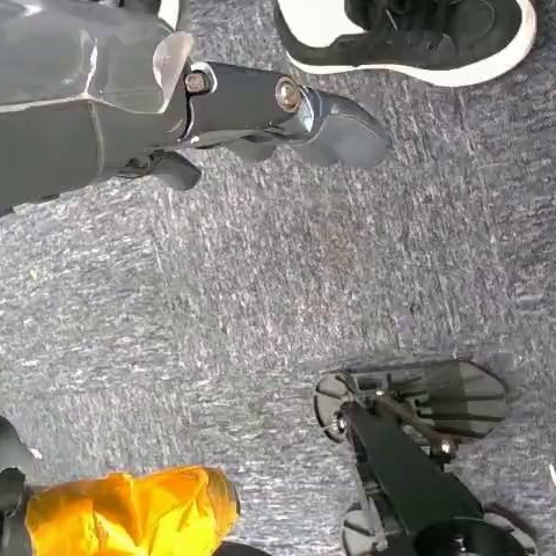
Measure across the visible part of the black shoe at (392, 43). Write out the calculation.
Real span ~ 26.3 cm
Endpoints: (283, 43), (532, 43)
Span in the image = 532 - 283 = 249 px
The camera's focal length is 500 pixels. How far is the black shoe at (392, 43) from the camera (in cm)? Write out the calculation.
Distance = focal length * real span / span in the image = 500 * 26.3 / 249 = 52.8 cm
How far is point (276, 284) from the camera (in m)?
0.689
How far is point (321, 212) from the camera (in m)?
0.647
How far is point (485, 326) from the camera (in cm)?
56.9
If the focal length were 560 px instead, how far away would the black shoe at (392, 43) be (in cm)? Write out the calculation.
Distance = focal length * real span / span in the image = 560 * 26.3 / 249 = 59.1 cm
